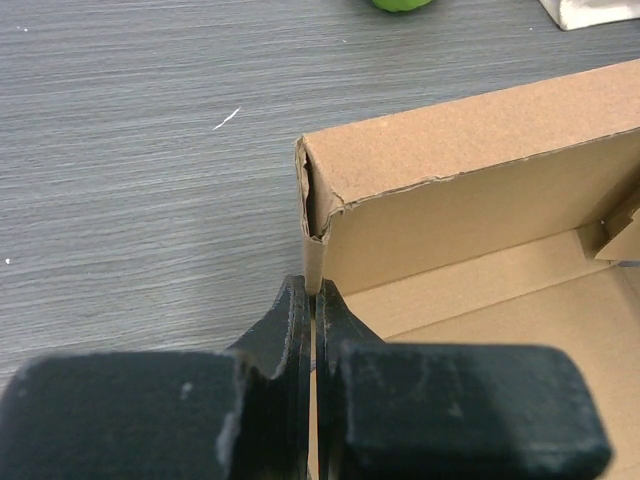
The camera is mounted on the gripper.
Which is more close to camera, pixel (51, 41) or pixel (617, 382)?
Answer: Pixel (617, 382)
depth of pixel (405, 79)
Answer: Approx. 11.4 inches
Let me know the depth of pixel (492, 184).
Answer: Approx. 6.2 inches
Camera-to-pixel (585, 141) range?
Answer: Approx. 5.2 inches
